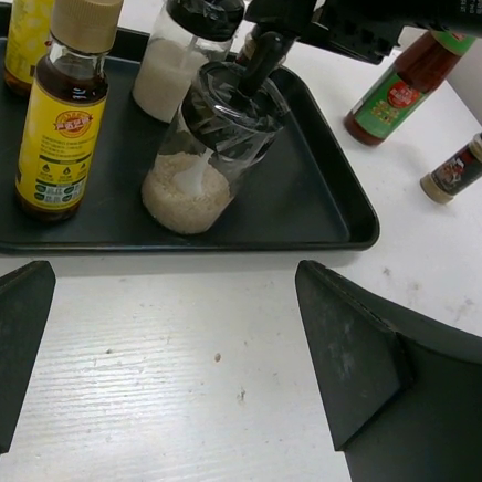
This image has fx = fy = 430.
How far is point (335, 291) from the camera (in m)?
0.111
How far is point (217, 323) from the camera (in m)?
0.292
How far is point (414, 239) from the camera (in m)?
0.434
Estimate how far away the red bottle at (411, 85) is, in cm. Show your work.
Real size ≈ 4.7 cm
Opposite edges: (392, 66), (424, 98)
Apparent size = sqrt((424 - 392)^2 + (98 - 66)^2) = 45 px
Depth = focal length * real size / apparent size = 430 * 4.7 / 45 = 44.9 cm
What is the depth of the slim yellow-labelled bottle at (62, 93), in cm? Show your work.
Real size ≈ 3.6 cm
Opposite edges: (32, 88), (105, 102)
Apparent size = sqrt((105 - 32)^2 + (102 - 88)^2) = 74 px
Depth = focal length * real size / apparent size = 430 * 3.6 / 74 = 20.9 cm
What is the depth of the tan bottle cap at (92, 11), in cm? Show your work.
Real size ≈ 2.7 cm
Opposite edges: (54, 3), (118, 17)
Apparent size = sqrt((118 - 54)^2 + (17 - 3)^2) = 66 px
Depth = focal length * real size / apparent size = 430 * 2.7 / 66 = 17.6 cm
